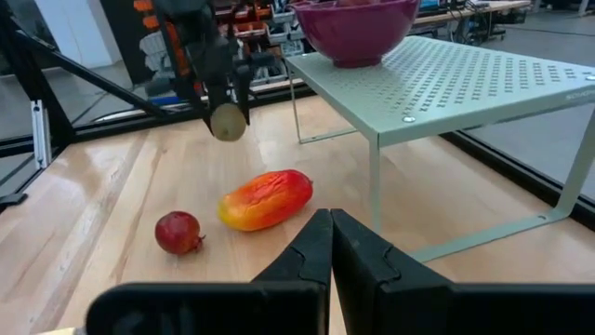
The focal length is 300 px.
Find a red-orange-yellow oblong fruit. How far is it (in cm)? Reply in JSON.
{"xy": [270, 199], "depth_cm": 35.4}
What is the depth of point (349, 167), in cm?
47.4
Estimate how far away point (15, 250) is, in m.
0.393
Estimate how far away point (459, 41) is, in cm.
275.0
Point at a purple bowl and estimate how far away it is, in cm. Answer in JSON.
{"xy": [354, 33], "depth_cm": 32.7}
